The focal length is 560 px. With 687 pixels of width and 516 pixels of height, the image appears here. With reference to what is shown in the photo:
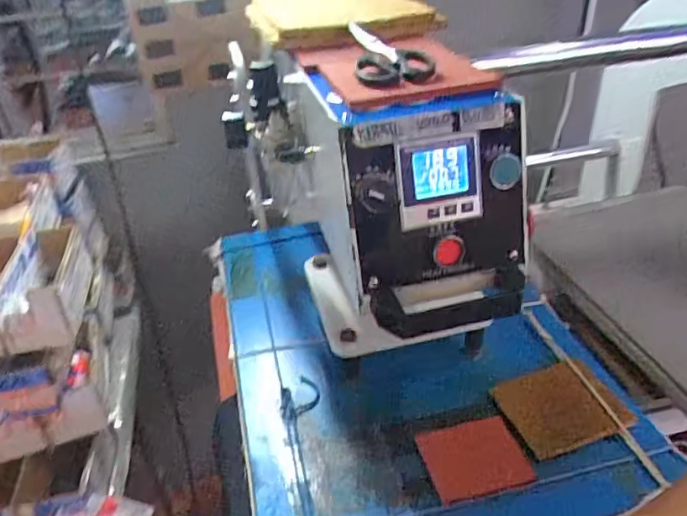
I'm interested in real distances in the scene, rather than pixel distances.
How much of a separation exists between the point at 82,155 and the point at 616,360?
3.310 feet

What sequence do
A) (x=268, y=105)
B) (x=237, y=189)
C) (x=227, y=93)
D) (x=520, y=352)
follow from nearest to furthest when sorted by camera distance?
(x=268, y=105)
(x=520, y=352)
(x=227, y=93)
(x=237, y=189)

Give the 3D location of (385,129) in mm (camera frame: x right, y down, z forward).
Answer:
(34, -102, 441)

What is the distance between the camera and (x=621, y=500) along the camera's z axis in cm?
50.9

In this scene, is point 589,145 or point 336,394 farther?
point 589,145

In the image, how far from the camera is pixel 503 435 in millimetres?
570

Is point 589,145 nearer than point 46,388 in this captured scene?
No

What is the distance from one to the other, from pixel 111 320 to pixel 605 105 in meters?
1.092

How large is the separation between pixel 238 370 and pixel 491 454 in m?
0.328

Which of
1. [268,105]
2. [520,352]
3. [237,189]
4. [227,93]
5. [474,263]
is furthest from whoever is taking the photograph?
[237,189]

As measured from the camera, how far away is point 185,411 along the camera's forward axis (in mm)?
1235

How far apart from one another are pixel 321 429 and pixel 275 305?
0.220 metres

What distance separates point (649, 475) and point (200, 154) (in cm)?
101.8

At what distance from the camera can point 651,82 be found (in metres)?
1.158

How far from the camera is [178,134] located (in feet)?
4.108

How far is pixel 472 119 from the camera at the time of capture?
0.455 meters

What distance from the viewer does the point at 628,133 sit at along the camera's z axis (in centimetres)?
120.6

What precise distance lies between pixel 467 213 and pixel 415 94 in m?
0.110

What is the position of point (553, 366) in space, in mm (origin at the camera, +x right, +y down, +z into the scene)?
(244, 126, 644)

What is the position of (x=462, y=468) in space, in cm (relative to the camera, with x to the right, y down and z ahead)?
(11.5, 20.4, 53.8)

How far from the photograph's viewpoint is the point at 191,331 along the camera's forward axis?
1.261 m

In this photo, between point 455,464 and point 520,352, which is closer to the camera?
point 455,464

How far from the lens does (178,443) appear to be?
1291mm
